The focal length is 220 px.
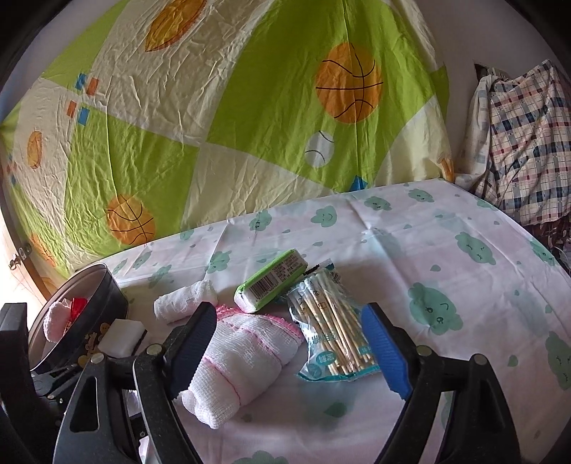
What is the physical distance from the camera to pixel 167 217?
44.4 centimetres

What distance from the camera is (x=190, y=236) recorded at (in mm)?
440

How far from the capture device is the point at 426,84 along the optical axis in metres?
0.264

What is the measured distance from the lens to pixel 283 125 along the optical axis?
36.3 cm

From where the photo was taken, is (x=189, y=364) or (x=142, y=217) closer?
(x=189, y=364)

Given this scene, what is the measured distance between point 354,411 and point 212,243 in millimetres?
346

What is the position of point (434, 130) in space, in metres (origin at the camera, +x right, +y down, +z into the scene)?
(0.281, -0.220, 0.308)

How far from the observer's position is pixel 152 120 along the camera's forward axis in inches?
12.07

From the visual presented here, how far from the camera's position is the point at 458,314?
14.4cm

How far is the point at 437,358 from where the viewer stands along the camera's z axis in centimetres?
6.1

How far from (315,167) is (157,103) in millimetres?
338

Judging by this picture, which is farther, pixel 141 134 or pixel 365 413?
pixel 141 134

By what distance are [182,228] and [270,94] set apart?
34.8 cm

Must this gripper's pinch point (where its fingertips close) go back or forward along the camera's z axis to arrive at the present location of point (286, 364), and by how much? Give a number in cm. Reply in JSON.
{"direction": "forward", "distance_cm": 2.6}

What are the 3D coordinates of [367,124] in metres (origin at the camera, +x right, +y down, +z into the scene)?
(0.151, -0.229, 0.351)

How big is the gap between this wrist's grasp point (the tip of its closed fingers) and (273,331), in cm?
5.5

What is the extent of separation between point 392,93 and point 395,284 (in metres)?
0.359

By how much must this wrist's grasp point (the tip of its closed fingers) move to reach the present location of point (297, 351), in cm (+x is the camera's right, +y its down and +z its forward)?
(0.7, 5.2, 3.8)

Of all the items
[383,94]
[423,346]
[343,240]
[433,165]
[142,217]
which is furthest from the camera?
[142,217]

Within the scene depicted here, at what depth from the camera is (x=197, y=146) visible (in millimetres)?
358

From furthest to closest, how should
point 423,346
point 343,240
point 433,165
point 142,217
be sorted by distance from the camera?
point 142,217, point 433,165, point 343,240, point 423,346

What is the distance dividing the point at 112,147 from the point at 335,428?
563mm

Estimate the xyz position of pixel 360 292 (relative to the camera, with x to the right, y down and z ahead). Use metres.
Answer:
(0.072, 0.046, 0.205)

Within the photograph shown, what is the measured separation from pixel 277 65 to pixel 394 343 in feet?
1.386

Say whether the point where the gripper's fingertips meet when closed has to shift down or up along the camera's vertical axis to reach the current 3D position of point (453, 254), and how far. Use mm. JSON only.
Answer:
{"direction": "up", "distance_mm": 26}

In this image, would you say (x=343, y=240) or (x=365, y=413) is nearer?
(x=365, y=413)

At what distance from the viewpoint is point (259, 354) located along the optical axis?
0.489 ft
